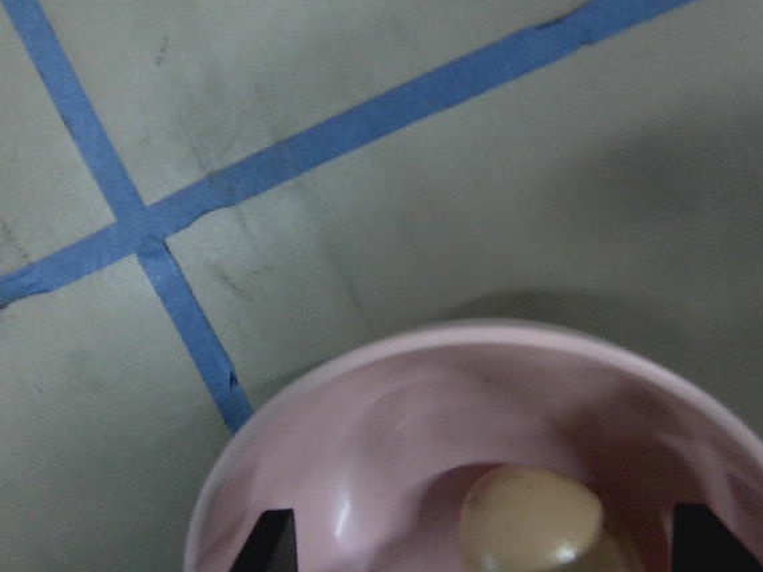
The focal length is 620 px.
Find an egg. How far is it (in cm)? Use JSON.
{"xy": [544, 551], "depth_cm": 15.0}
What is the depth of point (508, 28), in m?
0.155
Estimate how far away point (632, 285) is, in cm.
16.5
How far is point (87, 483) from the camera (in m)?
0.202
